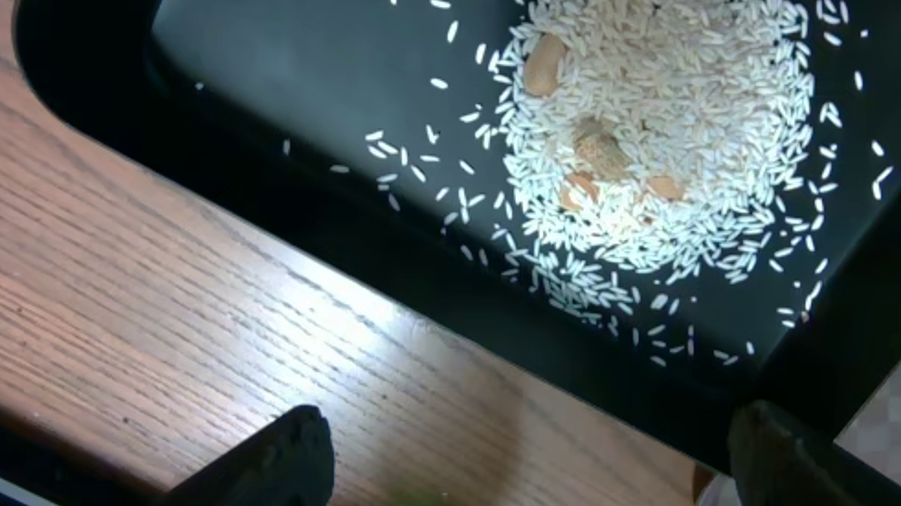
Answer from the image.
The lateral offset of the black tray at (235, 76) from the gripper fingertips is 0.096m left.
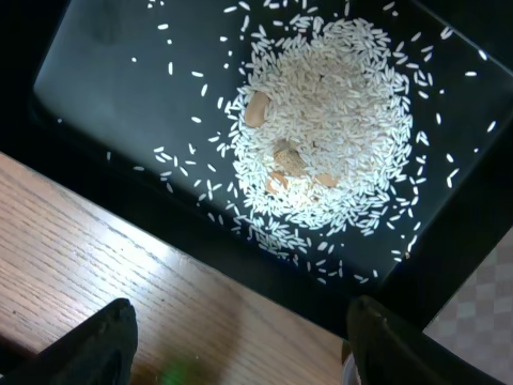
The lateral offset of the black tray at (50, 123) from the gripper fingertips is 0.110m left.
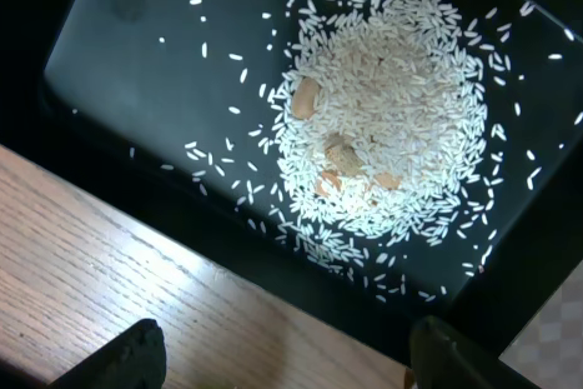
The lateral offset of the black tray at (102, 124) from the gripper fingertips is 0.091m left.
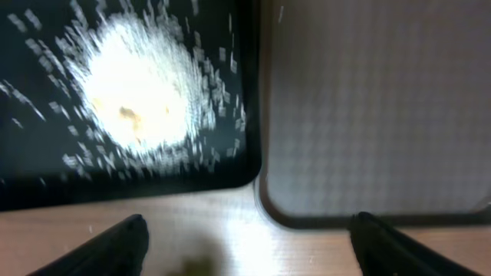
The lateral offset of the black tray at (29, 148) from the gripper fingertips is 0.199m left.
